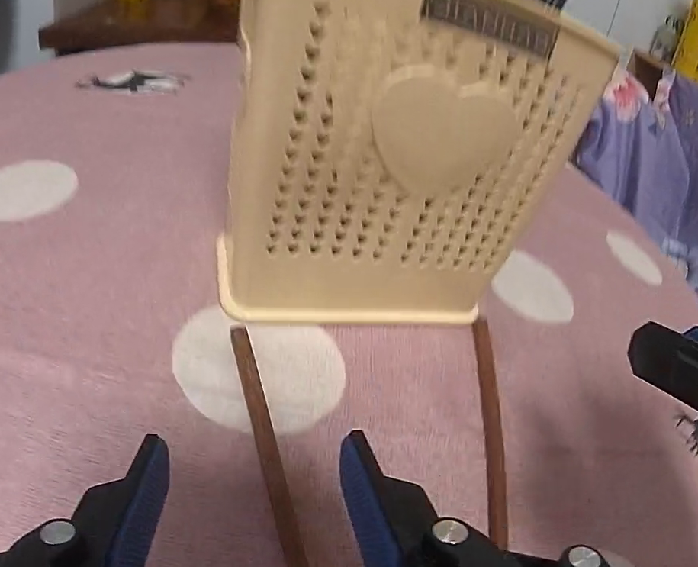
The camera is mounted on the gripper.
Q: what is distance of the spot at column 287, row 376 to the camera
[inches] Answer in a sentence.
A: The spot at column 287, row 376 lies at roughly 7.2 inches from the camera.
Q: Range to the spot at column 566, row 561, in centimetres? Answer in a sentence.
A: The spot at column 566, row 561 sits 6.9 centimetres from the camera.
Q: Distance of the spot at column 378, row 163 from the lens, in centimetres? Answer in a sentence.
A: The spot at column 378, row 163 lies at roughly 16.0 centimetres from the camera.
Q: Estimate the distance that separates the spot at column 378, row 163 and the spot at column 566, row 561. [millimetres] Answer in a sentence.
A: A straight line from the spot at column 378, row 163 to the spot at column 566, row 561 would be 132 millimetres long.
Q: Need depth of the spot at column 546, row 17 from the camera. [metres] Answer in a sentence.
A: Looking through the camera, the spot at column 546, row 17 is about 0.129 metres away.
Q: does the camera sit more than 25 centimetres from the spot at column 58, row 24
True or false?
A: True
